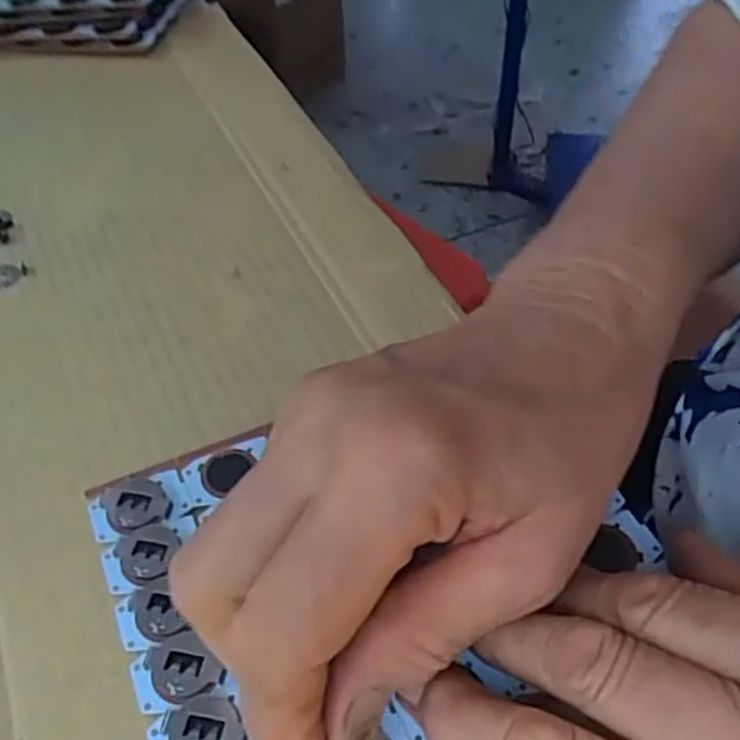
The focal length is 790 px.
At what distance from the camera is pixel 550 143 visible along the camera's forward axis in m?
1.804

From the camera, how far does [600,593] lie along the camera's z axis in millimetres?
186

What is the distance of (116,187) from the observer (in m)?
0.361

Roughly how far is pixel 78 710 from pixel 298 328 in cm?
15.0

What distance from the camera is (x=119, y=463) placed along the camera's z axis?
25.9 centimetres

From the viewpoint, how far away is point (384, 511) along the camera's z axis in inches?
6.17

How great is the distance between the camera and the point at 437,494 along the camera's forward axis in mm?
158

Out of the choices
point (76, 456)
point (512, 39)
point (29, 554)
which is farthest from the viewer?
point (512, 39)

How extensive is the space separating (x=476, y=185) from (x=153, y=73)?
139.6cm

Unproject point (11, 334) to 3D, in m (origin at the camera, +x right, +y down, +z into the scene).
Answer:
(-0.138, -0.014, 0.301)

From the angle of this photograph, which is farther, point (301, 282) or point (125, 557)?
point (301, 282)

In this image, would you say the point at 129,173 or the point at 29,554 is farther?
the point at 129,173

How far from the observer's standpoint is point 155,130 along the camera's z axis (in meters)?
0.388

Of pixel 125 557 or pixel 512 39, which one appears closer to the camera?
pixel 125 557

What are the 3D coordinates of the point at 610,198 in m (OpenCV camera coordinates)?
(0.074, -0.053, 0.246)

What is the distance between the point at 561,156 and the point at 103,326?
158.4cm

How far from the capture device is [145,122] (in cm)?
39.6

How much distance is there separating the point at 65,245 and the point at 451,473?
242 mm

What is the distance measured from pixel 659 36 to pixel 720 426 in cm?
263.0

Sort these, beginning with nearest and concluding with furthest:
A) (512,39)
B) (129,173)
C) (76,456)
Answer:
(76,456), (129,173), (512,39)

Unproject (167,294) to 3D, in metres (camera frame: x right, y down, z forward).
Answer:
(-0.080, -0.030, 0.309)

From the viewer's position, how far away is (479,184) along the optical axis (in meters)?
1.758

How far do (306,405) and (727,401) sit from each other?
0.571 ft
